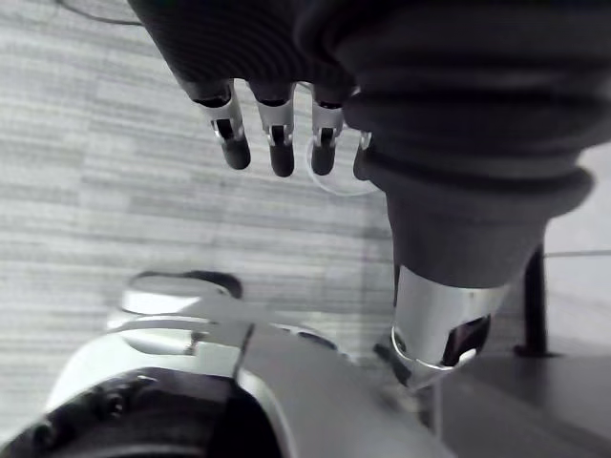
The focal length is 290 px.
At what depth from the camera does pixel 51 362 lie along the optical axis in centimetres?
49.0

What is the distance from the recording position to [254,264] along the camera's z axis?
61.8 centimetres

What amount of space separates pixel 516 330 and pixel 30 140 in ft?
3.861

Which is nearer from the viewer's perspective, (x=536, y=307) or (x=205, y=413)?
(x=205, y=413)

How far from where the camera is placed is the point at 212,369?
15.0 centimetres

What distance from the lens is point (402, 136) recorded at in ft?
0.207

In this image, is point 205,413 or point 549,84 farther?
point 205,413

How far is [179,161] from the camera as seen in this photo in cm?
59.1

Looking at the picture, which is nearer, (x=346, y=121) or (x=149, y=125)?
(x=346, y=121)

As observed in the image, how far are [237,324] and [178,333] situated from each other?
3.5 centimetres

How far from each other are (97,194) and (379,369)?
0.696m

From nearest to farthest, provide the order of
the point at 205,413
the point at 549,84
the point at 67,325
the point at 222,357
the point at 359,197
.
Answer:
the point at 549,84
the point at 205,413
the point at 222,357
the point at 67,325
the point at 359,197

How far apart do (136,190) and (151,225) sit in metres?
0.074

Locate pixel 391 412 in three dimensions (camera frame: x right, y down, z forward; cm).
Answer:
(3.7, 8.3, 13.8)

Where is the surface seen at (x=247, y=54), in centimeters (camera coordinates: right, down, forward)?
(-1.8, -4.9, 7.7)

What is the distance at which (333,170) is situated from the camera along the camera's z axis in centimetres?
70.0

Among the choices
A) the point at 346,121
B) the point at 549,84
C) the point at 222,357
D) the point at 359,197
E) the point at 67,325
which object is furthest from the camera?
the point at 359,197

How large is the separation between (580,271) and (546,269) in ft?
0.255

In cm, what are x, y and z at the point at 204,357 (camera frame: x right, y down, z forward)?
(-6.0, 6.5, 15.8)

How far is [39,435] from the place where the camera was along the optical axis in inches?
4.37

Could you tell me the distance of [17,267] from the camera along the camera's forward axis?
489 millimetres

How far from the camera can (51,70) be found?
1.754 ft
